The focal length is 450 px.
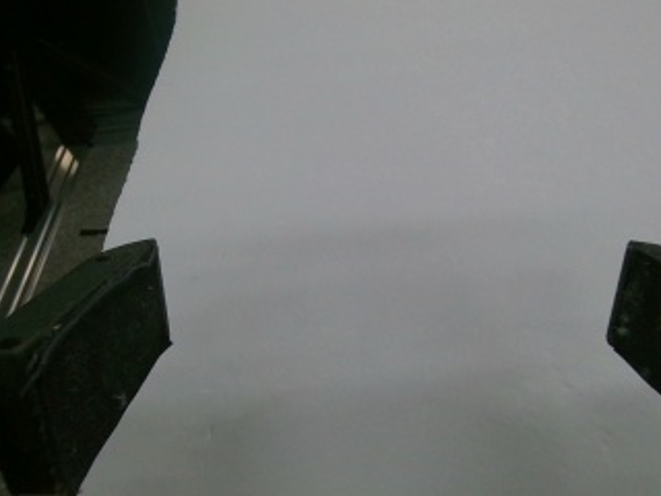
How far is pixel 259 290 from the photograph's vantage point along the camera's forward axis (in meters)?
0.155

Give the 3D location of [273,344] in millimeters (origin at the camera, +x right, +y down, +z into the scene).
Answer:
(-18, 30, 143)

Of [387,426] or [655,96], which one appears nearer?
[387,426]

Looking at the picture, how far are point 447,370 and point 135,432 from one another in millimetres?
93

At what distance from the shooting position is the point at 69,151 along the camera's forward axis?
3.778ft

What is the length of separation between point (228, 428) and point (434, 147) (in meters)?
0.132

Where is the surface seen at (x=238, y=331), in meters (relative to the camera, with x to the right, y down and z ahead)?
(-0.030, 0.027, 0.147)

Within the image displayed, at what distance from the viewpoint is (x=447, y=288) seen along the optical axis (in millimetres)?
147

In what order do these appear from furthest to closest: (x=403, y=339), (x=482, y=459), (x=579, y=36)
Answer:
(x=579, y=36) > (x=403, y=339) > (x=482, y=459)

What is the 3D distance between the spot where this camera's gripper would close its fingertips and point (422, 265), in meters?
0.046

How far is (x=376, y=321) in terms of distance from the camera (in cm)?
14.3

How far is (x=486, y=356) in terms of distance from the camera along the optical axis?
132mm

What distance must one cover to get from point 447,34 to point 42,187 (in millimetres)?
1063

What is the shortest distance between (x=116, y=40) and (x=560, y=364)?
3.742 ft

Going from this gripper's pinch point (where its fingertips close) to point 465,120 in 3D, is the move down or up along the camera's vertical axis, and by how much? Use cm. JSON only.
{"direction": "up", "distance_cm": 5.8}

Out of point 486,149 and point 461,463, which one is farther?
point 486,149

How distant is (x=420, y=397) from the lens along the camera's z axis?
0.417ft

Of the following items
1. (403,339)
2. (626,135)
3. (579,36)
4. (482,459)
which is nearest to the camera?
(482,459)

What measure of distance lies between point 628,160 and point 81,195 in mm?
1251

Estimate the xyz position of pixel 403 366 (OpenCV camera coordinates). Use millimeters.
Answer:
(22, 35, 133)

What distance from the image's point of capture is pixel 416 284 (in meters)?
0.149

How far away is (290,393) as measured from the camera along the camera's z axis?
5.22 inches

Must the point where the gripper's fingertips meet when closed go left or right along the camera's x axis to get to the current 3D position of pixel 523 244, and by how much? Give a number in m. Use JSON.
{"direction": "right", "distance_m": 0.054}

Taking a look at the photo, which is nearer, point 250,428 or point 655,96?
point 250,428

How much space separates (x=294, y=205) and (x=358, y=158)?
0.116 ft

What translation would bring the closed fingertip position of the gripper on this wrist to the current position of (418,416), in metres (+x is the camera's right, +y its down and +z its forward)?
(0.012, 0.045, 0.013)

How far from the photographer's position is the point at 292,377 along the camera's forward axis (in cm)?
13.6
